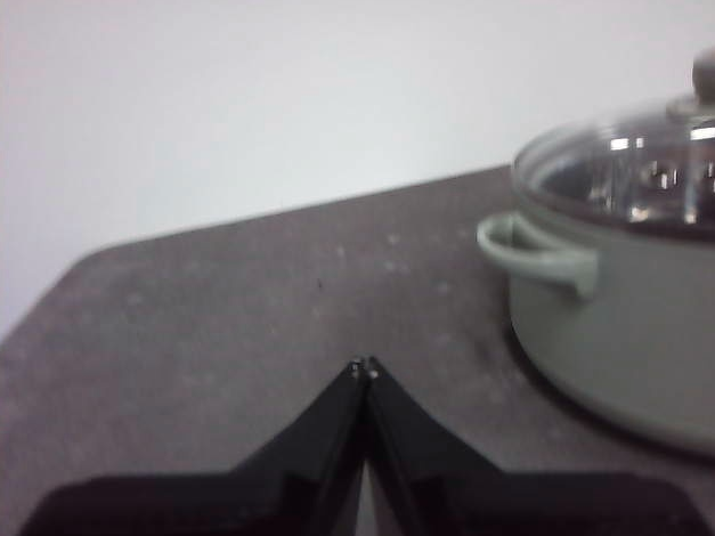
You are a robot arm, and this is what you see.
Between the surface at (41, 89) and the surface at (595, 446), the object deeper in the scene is the surface at (41, 89).
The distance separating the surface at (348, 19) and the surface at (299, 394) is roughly 53 cm.
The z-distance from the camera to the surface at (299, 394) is 39 cm.
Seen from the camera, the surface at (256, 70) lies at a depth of 72 cm.
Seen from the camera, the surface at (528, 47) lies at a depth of 74 cm.
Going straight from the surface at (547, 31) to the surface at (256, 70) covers 41 cm.
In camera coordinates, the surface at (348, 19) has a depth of 70 cm.
